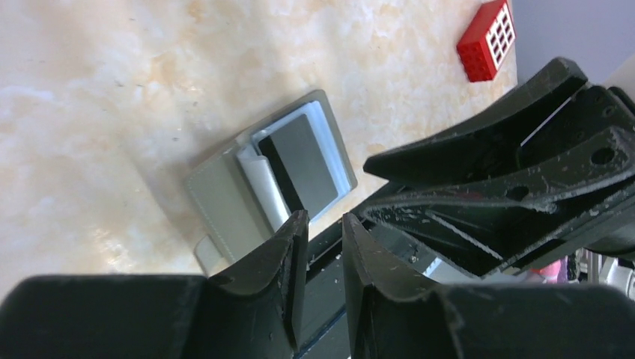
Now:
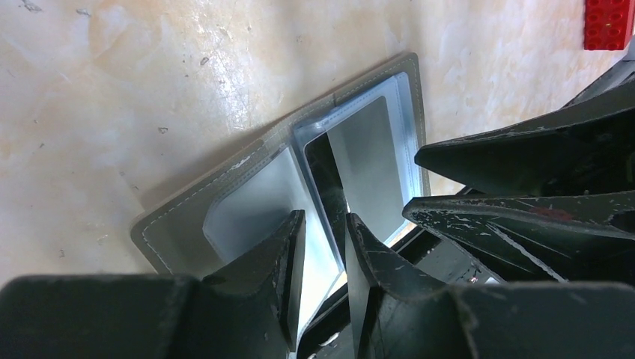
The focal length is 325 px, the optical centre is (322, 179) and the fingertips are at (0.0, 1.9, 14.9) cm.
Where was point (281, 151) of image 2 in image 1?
[246, 147]
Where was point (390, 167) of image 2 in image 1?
[319, 159]
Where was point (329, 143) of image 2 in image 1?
[273, 143]
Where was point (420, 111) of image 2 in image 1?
[334, 127]
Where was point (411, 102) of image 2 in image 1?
[326, 119]
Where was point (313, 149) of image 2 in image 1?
[262, 145]
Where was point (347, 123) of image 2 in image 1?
[283, 130]
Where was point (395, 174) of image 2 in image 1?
[320, 166]
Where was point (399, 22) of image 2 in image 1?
[308, 75]
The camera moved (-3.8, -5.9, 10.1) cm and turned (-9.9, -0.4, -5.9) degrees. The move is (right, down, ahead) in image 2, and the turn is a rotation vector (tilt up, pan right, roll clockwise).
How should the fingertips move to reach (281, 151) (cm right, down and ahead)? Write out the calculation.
Match in image 1: (246, 147)
Lens distortion: small
Corrected for the turn = (246, 147) rotated by (9.9, 0.4, 5.9) degrees = (253, 81)
Parallax in y = 81 - 151 = -70 px
Pixels from centre = 81 - 179 = -98 px
Depth = (focal length · move down - pixels from centre · move ahead) / parallax = (325 · (-5.9) - (-98) · 10.1) / (-70) = (-1917.5 - (-989.8)) / (-70) = -927.7 / (-70) = 13.3 cm
Right of the camera = (x - centre x) · depth / focal length = (281 - 322) · 13.3 / 325 = -1.7 cm
Down from the camera = (y - centre y) · depth / focal length = (151 - 179) · 13.3 / 325 = -1.1 cm
Offset = (right, down, depth) - fingertips = (-1.7, -1.1, 13.3) - (0.0, 1.9, 14.9) = (-1.7, -3.0, -1.6) cm
Would closing now pinch that exact spot? no
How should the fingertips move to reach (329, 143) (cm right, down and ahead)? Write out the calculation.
Match in image 1: (273, 143)
Lens distortion: small
Corrected for the turn = (273, 143) rotated by (9.9, 0.4, 5.9) degrees = (281, 80)
Parallax in y = 80 - 143 = -63 px
Pixels from centre = 80 - 179 = -99 px
Depth = (focal length · move down - pixels from centre · move ahead) / parallax = (325 · (-5.9) - (-99) · 10.1) / (-63) = (-1917.5 - (-999.9)) / (-63) = -917.6 / (-63) = 14.6 cm
Right of the camera = (x - centre x) · depth / focal length = (329 - 322) · 14.6 / 325 = 0.3 cm
Down from the camera = (y - centre y) · depth / focal length = (143 - 179) · 14.6 / 325 = -1.6 cm
Offset = (right, down, depth) - fingertips = (0.3, -1.6, 14.6) - (0.0, 1.9, 14.9) = (0.3, -3.5, -0.3) cm
Would closing now pinch that exact spot? no
